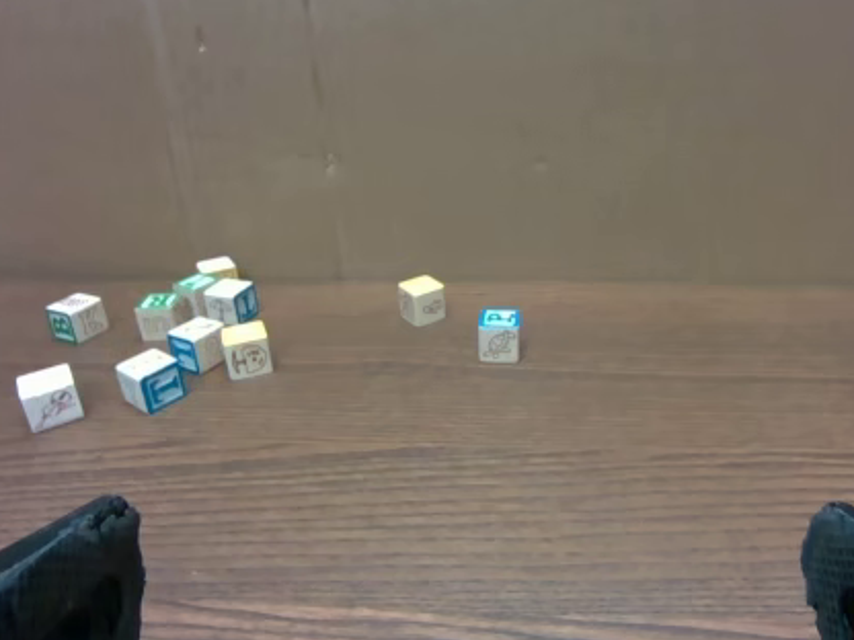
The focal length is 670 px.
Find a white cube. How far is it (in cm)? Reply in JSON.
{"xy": [46, 386], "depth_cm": 42.4}
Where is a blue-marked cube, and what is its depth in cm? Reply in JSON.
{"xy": [233, 296], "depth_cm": 54.2}
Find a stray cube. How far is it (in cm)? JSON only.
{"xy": [150, 376], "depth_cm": 44.0}
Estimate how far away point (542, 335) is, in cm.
53.2
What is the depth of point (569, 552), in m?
0.33
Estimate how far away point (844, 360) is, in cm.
49.1
